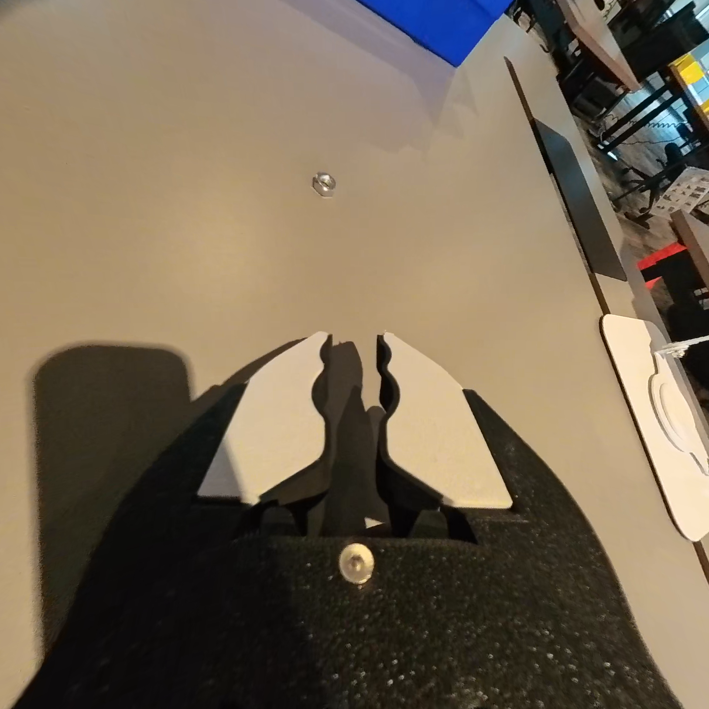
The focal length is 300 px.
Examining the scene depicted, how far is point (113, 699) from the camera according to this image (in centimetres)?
3.6

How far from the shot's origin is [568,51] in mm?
1828

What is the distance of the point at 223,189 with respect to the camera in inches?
6.35

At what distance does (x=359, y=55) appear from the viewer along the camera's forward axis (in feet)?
0.87

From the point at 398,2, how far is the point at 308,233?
0.29 metres

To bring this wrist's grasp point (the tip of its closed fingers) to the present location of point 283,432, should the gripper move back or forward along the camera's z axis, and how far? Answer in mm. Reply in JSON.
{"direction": "back", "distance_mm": 67}

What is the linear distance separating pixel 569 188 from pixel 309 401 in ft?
1.67

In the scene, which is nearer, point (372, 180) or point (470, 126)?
point (372, 180)

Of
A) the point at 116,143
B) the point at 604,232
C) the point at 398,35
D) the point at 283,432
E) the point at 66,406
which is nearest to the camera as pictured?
the point at 283,432

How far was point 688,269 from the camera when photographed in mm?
1206

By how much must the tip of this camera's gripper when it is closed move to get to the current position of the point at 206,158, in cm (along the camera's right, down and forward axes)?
(-8.0, -9.7, 2.0)

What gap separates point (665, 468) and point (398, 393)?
0.36m

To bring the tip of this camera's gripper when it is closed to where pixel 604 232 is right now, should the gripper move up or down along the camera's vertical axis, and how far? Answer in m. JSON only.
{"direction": "up", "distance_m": 0.164}

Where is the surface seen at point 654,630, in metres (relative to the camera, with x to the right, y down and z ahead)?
(0.216, 0.199, 0.214)

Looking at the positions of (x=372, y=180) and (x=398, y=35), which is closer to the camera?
(x=372, y=180)

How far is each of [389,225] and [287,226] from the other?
7.8 centimetres

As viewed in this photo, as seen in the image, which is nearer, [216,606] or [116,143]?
[216,606]

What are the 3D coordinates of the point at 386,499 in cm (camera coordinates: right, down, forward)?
(0.8, 3.8, 7.7)

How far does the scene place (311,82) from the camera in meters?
0.22

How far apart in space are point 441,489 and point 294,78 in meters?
0.28

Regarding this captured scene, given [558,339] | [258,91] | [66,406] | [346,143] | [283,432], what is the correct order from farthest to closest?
[558,339]
[346,143]
[258,91]
[66,406]
[283,432]

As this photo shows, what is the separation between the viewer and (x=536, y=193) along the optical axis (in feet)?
1.16

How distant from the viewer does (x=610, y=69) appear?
5.586 ft

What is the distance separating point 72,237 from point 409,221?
197mm

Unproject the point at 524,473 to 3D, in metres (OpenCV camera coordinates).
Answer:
(0.038, 0.027, 0.067)

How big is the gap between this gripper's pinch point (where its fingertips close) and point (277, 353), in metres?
0.04

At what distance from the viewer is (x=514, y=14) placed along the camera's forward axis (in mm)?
2459
